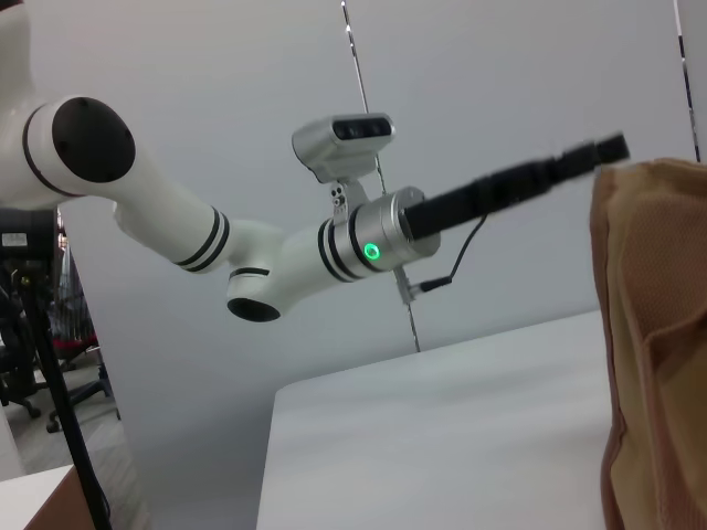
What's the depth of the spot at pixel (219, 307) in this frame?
The distance from the camera to the spot at pixel (219, 307) is 86.2 cm.
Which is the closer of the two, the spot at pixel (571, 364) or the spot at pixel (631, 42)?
Of the spot at pixel (571, 364) and the spot at pixel (631, 42), the shallower in depth is the spot at pixel (571, 364).
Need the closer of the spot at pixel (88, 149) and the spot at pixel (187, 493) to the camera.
In this photo, of the spot at pixel (88, 149) and the spot at pixel (187, 493), the one closer to the camera is the spot at pixel (88, 149).
